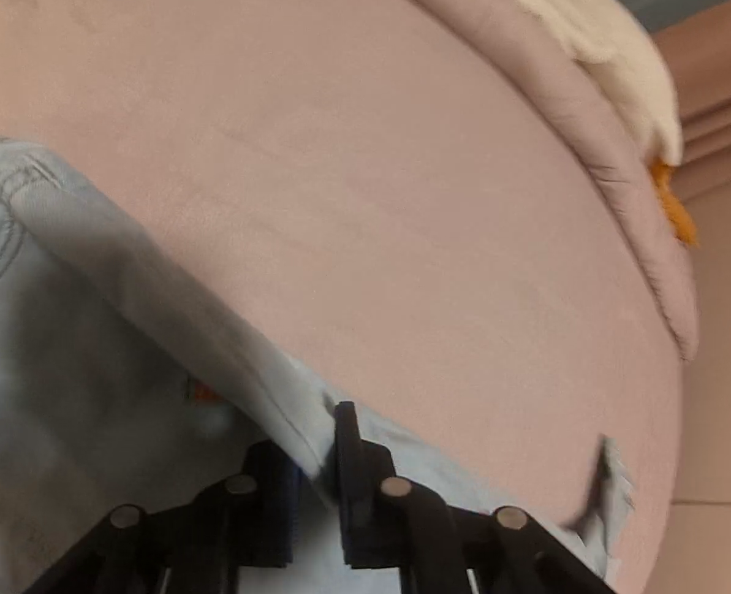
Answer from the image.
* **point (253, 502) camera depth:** 7.1 cm.
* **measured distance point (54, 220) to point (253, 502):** 11.9 cm.
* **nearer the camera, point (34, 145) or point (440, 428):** Point (34, 145).
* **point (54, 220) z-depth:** 10.0 cm.
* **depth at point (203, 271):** 14.2 cm.
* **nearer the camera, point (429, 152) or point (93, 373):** Point (93, 373).
